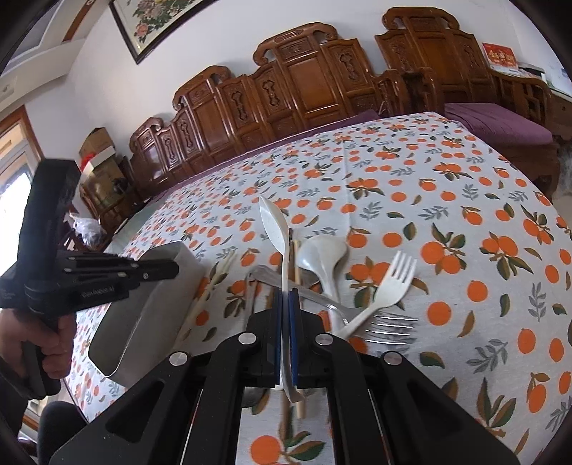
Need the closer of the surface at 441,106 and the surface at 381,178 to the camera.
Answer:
the surface at 381,178
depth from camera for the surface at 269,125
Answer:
about 120.0 cm
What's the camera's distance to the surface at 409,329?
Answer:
about 13.6 cm
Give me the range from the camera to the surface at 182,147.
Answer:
about 144.4 cm
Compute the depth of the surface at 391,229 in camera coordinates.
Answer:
about 21.7 cm
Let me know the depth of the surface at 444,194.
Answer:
about 21.7 cm
